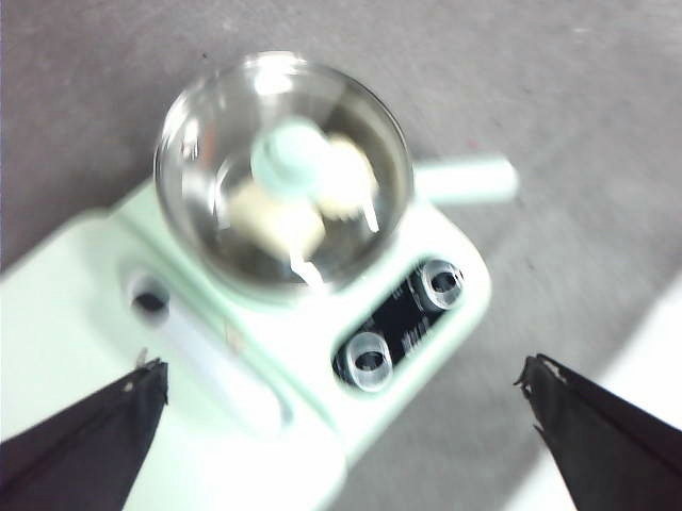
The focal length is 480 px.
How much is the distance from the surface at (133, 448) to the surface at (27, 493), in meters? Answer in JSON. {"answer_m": 0.030}
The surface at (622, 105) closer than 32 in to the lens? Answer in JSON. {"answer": true}
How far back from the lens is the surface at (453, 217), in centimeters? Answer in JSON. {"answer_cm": 46.5}
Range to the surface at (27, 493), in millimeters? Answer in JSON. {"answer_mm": 76}
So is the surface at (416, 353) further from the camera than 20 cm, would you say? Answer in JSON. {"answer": true}
